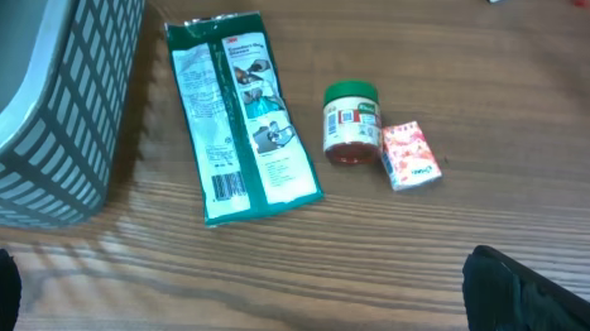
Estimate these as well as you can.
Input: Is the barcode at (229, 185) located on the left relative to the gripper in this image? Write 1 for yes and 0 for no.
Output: 1
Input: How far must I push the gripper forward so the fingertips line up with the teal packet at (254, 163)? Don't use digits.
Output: Thirty-five centimetres
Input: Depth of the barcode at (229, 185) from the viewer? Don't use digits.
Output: Forty-seven centimetres
